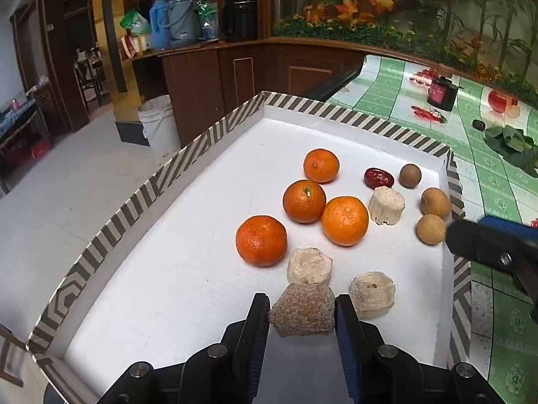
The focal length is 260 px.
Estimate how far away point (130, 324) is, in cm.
13.4
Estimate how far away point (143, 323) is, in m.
0.14
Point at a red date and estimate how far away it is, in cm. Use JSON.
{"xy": [378, 177], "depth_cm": 21.9}
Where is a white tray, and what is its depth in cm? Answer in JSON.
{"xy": [202, 260], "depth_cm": 16.9}
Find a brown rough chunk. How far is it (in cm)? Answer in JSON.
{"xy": [302, 316], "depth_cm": 10.8}
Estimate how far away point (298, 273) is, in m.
0.15
